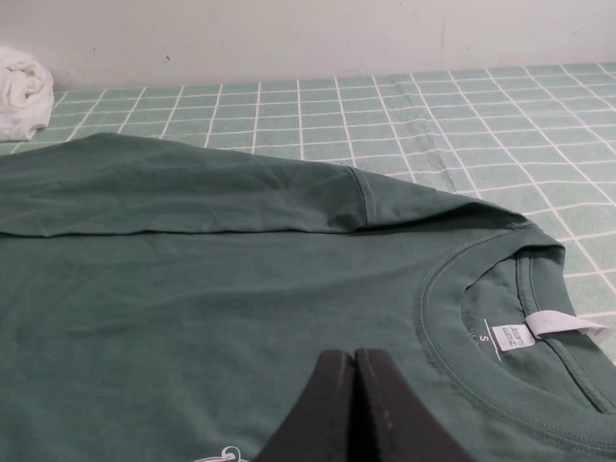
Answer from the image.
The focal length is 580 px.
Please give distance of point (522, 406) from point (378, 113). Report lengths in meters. 0.411 m
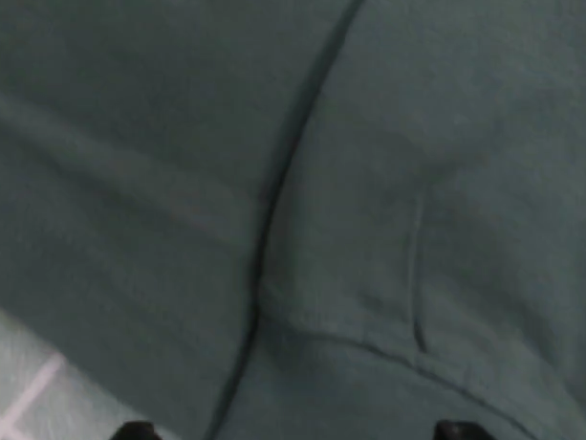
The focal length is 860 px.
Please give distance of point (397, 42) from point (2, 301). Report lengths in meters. 0.104 m
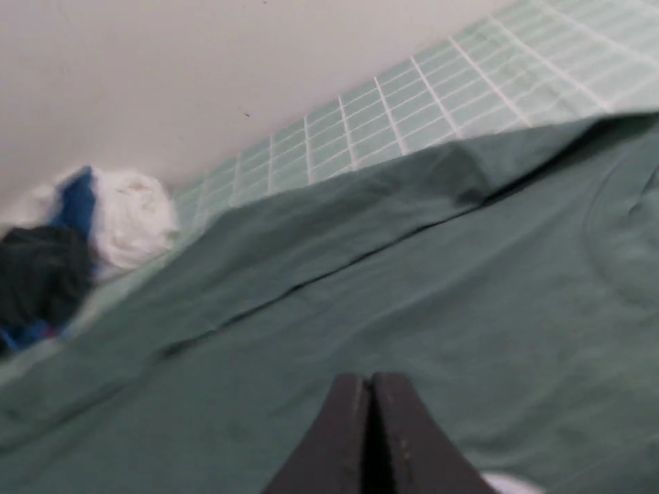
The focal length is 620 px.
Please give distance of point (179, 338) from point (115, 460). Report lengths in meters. 0.104 m
